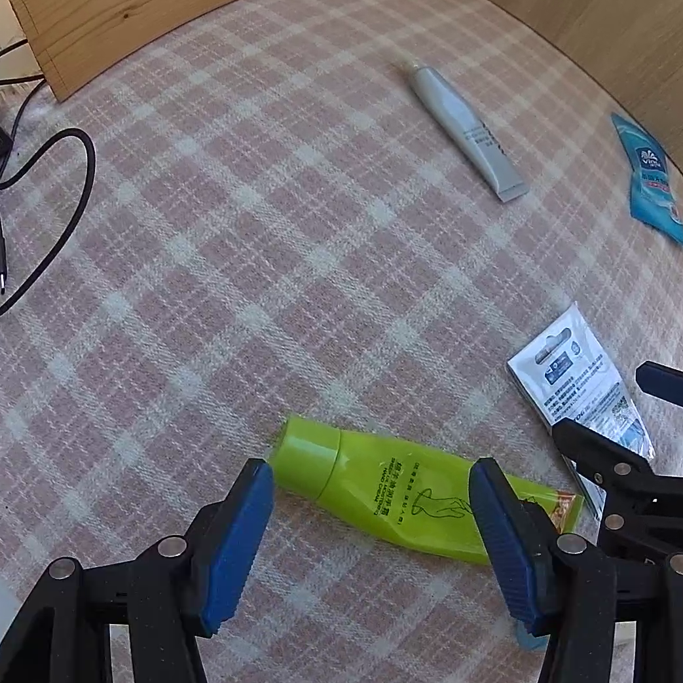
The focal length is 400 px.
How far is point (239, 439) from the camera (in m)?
0.141
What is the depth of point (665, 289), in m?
0.208
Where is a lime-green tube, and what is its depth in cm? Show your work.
Position in the image: (399, 492)
Endpoints: (371, 534), (398, 438)
Size in the image = sqrt((398 - 371)**2 + (534 - 438)**2) = 100 px
Real size ~ 3.5 cm
Depth = focal length * real size / size in the image = 400 * 3.5 / 100 = 14.0 cm
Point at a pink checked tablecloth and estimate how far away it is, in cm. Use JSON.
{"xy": [248, 243], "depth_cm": 15.4}
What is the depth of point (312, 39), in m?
0.183
